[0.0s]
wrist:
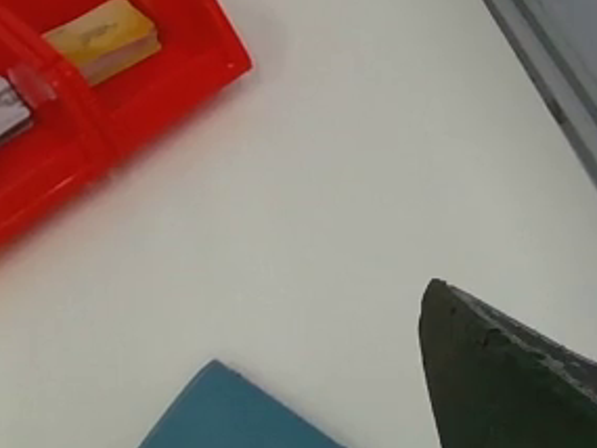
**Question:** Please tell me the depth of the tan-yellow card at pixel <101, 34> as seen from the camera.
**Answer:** 62.3 cm

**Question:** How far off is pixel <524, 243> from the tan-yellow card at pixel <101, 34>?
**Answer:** 34.8 cm

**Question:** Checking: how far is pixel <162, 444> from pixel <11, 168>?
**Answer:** 24.1 cm

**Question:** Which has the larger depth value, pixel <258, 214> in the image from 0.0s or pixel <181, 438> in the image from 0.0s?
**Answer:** pixel <258, 214> in the image from 0.0s

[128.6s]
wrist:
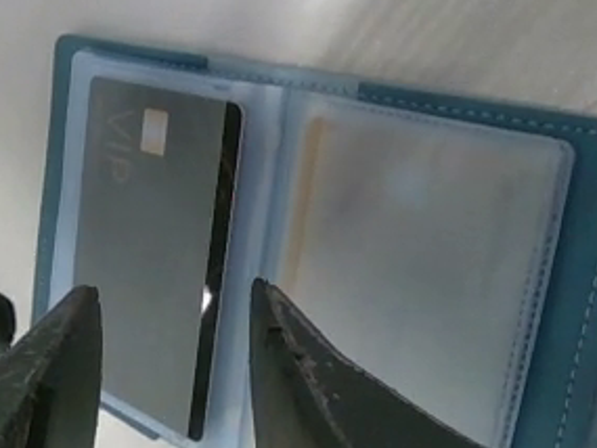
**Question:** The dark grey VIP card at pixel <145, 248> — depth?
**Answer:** 21.4 cm

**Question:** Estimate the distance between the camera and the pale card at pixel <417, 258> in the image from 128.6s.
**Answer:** 17.4 cm

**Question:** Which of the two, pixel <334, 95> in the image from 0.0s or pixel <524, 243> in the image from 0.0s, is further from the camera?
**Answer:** pixel <334, 95> in the image from 0.0s

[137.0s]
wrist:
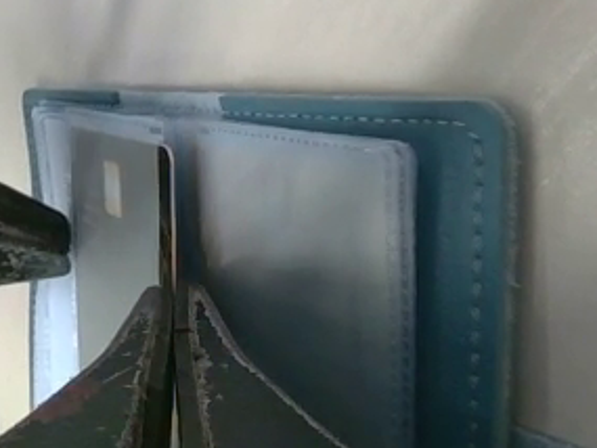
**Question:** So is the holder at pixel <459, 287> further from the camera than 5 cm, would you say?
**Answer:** yep

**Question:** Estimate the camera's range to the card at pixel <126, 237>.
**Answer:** 17.0 cm

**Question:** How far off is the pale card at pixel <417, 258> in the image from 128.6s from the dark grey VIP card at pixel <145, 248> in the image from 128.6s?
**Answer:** 7.6 cm

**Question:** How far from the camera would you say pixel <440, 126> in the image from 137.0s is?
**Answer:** 10.5 cm

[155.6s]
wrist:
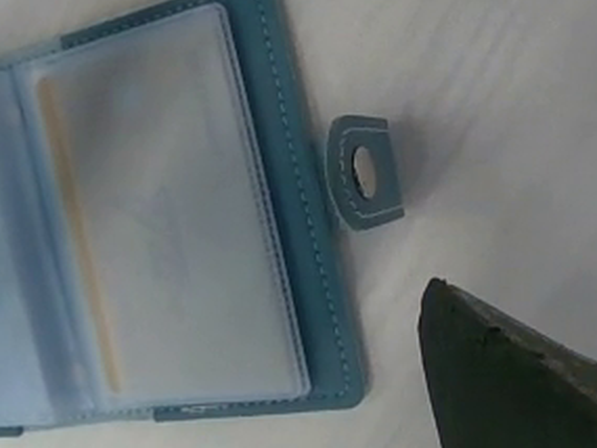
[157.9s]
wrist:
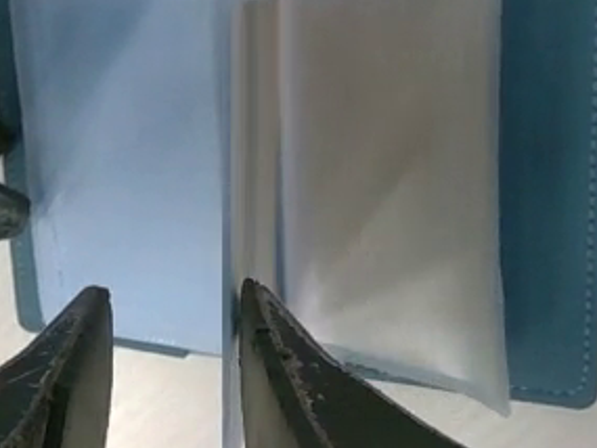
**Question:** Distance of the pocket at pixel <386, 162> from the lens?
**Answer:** 19.1 cm

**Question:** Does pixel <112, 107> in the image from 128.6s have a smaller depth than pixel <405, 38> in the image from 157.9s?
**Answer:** nope

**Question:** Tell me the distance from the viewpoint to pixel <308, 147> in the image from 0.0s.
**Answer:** 56.7 cm

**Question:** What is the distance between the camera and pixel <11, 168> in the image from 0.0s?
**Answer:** 56.2 cm

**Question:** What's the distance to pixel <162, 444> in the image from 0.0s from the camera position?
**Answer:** 43.2 cm

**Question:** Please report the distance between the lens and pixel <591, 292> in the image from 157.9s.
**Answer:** 18.6 cm

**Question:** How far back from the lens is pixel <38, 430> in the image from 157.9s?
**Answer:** 8.3 cm

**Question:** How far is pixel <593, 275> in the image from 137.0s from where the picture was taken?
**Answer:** 9.4 cm

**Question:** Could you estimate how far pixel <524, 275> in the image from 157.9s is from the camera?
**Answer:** 19.0 cm

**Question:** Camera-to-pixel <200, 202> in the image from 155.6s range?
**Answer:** 19.9 cm

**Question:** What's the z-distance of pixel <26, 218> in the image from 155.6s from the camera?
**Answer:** 21.2 cm

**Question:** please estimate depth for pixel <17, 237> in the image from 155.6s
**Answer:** 21.3 cm

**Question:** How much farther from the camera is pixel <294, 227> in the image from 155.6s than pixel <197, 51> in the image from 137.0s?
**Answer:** 4.4 cm

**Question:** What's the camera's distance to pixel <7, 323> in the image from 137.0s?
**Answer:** 27.4 cm

